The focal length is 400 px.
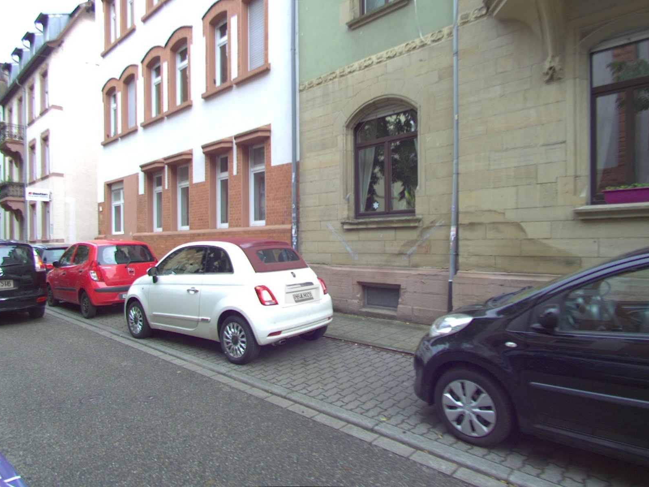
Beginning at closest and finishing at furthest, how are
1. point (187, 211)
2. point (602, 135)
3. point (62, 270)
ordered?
point (602, 135) → point (62, 270) → point (187, 211)

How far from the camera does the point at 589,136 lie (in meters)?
5.20

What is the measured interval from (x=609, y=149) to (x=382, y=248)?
341 centimetres

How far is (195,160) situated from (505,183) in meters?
8.23

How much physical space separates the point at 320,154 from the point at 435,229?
112 inches

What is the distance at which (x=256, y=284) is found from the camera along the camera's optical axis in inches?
187

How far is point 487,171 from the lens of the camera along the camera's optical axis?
584 centimetres

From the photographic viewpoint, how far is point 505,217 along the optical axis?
570 cm

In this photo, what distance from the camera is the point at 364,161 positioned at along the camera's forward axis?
8207mm

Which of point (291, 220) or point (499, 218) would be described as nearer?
point (499, 218)

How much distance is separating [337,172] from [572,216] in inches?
157

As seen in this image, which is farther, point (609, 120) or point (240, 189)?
point (240, 189)

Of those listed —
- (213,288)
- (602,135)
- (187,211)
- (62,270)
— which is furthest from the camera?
(187,211)

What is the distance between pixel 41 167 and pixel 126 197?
11.5m

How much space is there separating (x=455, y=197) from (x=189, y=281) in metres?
4.11

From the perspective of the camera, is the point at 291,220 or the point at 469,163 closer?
the point at 469,163

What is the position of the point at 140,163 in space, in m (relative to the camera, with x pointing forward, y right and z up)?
(13.34, -6.21, 2.62)

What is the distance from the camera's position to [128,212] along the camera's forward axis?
550 inches

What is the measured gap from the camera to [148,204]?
1317cm

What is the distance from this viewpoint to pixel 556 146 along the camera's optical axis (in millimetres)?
5272

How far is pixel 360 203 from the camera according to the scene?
792 cm

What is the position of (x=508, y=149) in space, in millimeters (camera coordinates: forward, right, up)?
(5674, 2492, 1251)

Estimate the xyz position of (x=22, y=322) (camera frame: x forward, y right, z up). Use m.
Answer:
(7.51, -5.86, -1.49)
